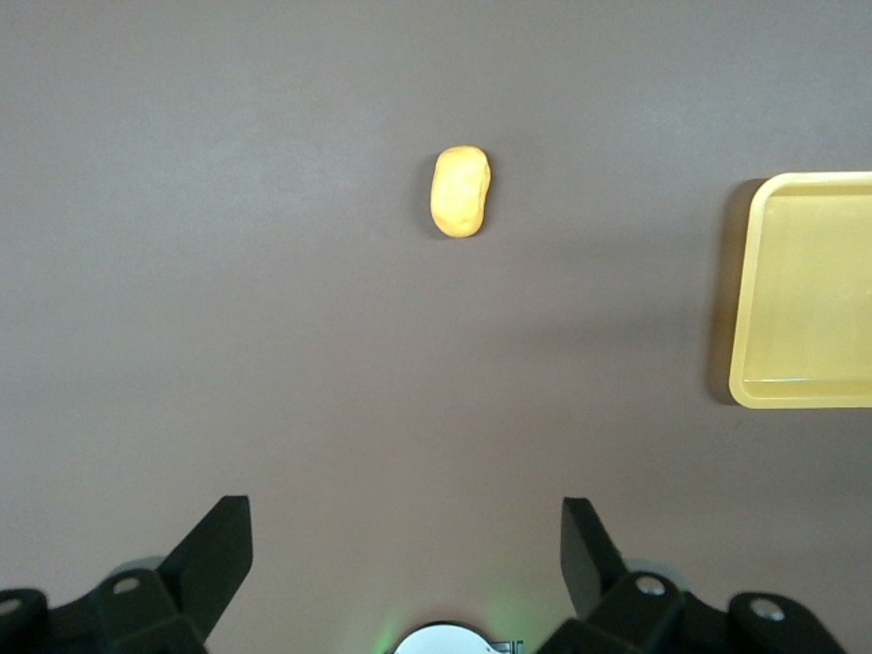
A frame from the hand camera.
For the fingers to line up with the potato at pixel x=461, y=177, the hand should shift 3 centimeters to the right.
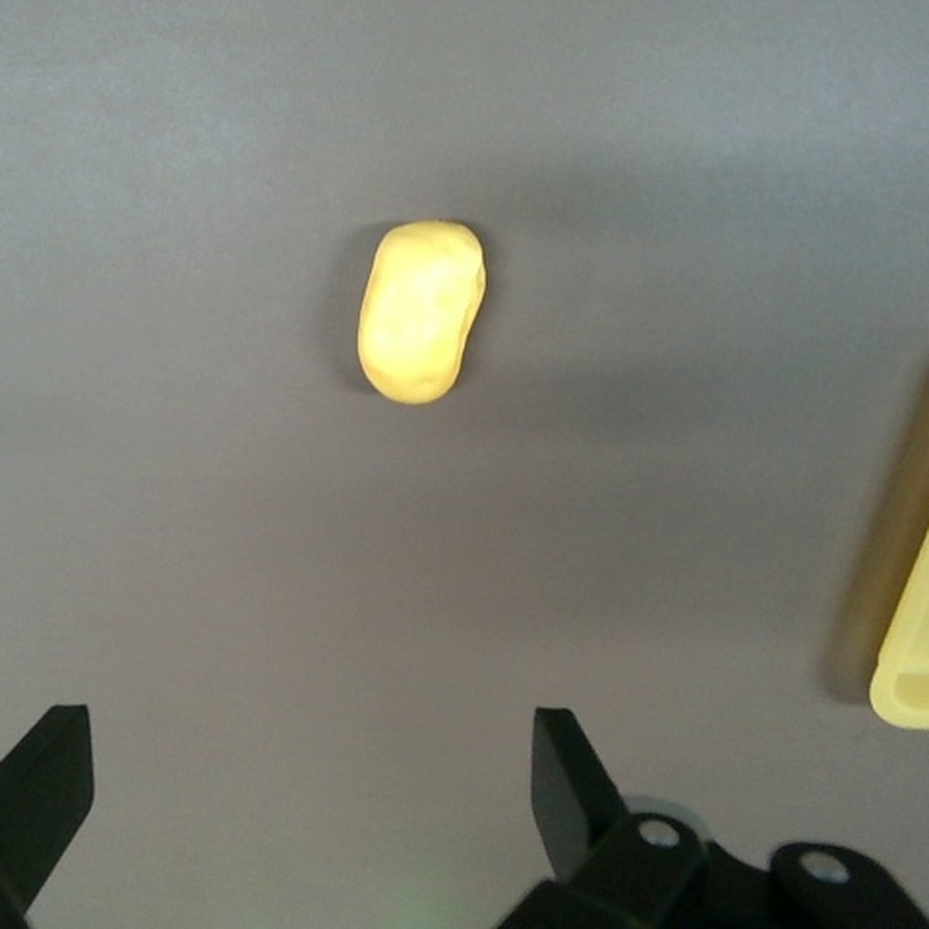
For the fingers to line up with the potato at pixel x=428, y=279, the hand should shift 4 centimeters to the right.
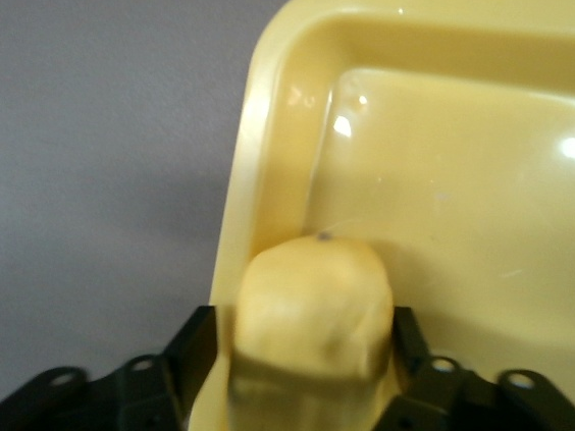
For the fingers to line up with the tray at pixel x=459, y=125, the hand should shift 6 centimeters to the right.
